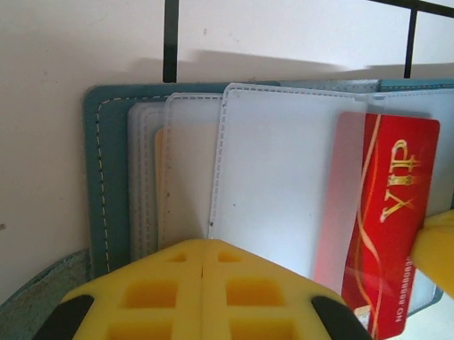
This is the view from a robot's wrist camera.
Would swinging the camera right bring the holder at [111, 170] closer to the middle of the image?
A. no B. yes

A. no

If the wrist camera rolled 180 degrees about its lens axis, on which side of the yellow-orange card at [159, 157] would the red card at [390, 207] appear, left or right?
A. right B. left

B. left

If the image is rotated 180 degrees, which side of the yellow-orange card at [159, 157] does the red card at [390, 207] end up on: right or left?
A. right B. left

B. left

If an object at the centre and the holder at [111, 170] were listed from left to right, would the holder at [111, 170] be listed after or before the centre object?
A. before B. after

A. before

